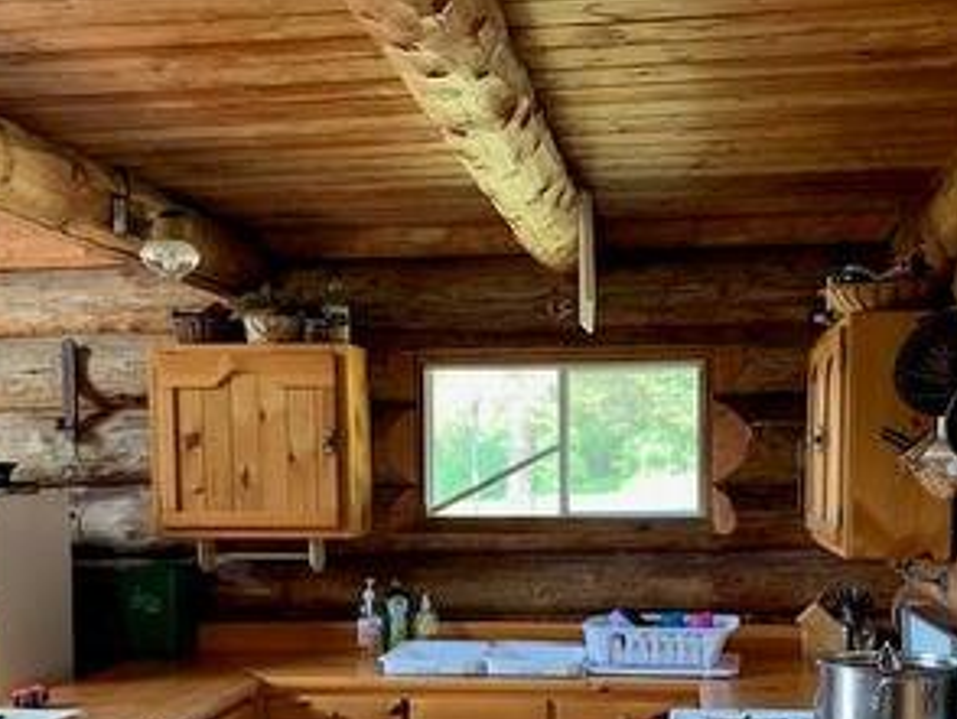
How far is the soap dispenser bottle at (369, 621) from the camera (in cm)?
400.8
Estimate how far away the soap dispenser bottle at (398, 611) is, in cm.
402.3
